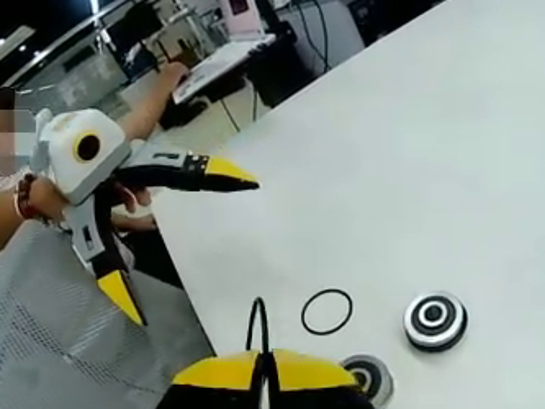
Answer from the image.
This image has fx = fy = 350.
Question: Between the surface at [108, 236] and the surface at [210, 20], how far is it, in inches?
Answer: 198.3 inches

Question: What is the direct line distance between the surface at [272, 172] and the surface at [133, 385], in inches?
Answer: 13.1 inches

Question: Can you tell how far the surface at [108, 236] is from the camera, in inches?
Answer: 10.7 inches

